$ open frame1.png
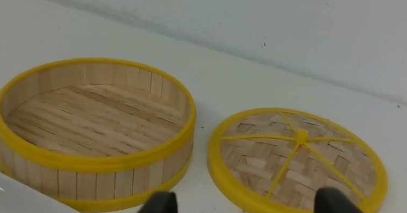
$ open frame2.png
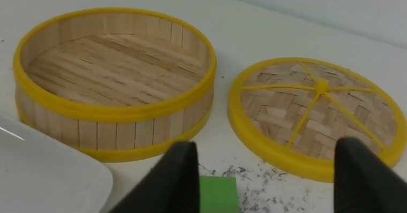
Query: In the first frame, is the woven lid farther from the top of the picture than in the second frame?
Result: yes
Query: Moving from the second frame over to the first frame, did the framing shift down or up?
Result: up
